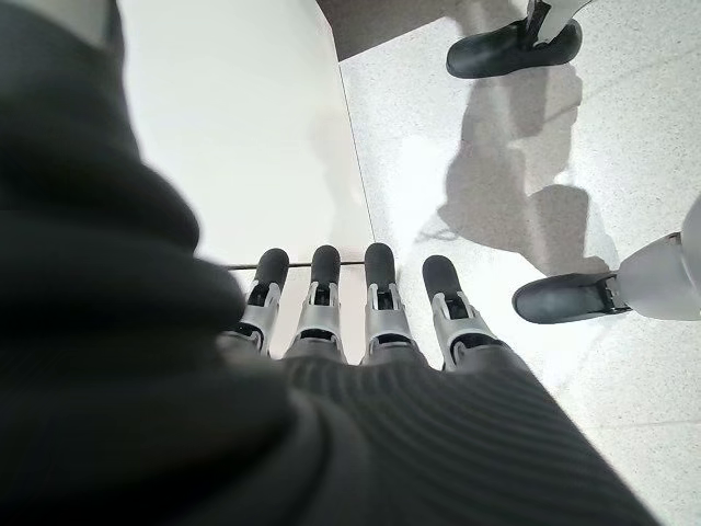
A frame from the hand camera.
The surface at column 598, row 355 lies at a distance from the surface at column 400, row 54 of about 536 mm.
The surface at column 587, row 146 lies at a distance from the surface at column 417, row 300 of about 314 mm.
The surface at column 415, row 110 lies at a distance from the surface at column 413, row 186 of about 124 mm.
The camera's distance to the surface at column 598, row 355 comes out to 430 mm.
